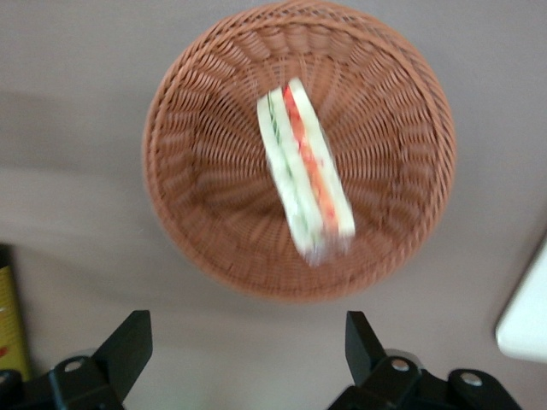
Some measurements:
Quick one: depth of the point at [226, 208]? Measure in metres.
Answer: ~0.378 m
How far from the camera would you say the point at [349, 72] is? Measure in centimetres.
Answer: ~31.5 cm
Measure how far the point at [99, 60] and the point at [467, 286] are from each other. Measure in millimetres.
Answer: ~492 mm
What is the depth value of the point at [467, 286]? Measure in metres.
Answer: ~0.416 m
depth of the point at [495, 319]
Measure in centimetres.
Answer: ~43.5 cm
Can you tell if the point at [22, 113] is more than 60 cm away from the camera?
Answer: Nope
